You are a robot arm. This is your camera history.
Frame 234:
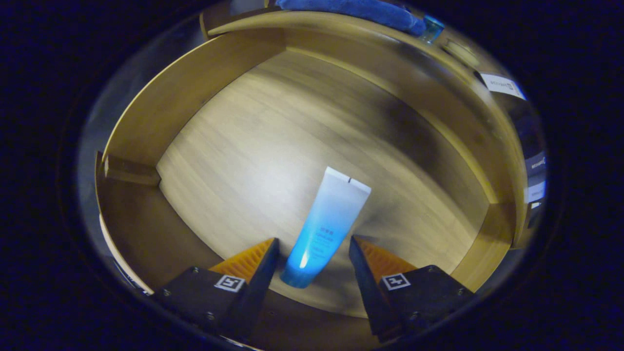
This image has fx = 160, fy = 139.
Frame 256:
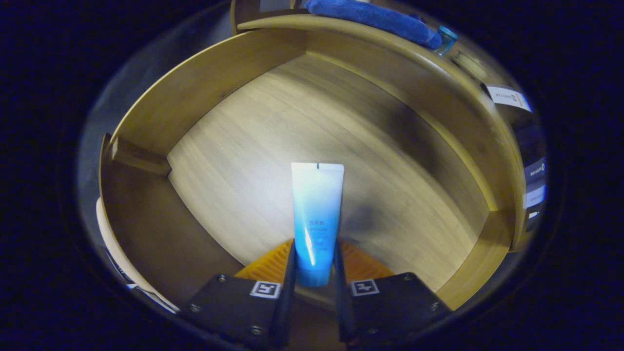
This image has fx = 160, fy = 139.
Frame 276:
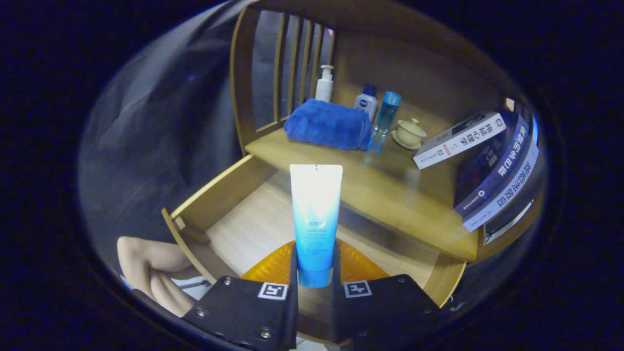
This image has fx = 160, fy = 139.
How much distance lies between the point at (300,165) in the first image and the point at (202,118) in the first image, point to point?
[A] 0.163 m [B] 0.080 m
[A]
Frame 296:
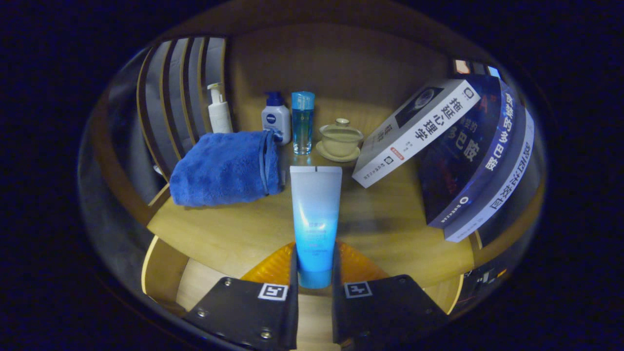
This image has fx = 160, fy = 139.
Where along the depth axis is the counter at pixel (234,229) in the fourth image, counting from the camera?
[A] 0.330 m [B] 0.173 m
[B]
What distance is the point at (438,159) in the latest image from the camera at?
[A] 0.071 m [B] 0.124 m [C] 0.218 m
[C]
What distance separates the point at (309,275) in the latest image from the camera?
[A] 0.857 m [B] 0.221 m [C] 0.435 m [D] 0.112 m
[D]
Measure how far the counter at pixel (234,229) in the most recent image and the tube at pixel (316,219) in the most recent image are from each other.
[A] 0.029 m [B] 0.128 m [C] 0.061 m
[B]
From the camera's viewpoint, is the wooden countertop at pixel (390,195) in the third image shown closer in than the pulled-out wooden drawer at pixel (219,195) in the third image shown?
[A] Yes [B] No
[A]
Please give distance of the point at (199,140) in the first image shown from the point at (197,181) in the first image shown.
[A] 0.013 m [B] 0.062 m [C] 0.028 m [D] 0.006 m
[B]
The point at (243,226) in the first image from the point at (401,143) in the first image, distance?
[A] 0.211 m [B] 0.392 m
[A]
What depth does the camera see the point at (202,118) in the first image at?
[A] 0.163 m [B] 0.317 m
[A]
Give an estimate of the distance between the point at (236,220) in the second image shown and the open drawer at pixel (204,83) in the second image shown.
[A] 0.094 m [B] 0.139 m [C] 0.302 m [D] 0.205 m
[D]
